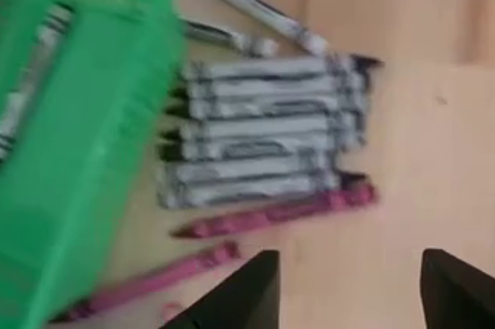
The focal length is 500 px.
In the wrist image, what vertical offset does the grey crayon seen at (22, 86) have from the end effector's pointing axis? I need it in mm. Up 15 millimeters.
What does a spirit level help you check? Whether a surface is level
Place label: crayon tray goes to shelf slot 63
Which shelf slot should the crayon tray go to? The crayon tray should go to shelf slot 63.
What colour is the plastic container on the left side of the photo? Bright green
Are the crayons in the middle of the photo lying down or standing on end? They are lying down flat, side by side.
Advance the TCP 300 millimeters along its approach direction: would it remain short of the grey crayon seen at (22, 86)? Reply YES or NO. NO.
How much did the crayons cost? Can't tell from the photo
